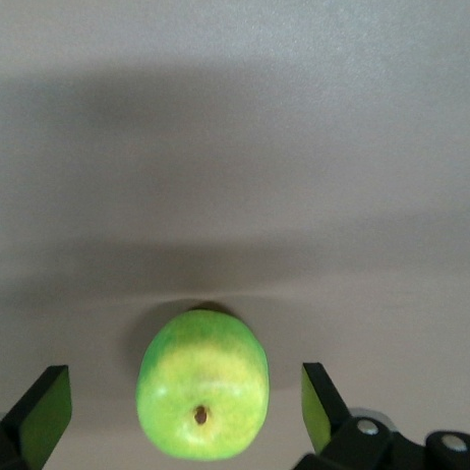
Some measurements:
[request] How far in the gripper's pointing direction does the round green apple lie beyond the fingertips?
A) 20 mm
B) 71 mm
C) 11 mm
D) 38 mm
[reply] D)
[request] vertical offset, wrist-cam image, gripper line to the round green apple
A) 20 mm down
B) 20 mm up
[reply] A)
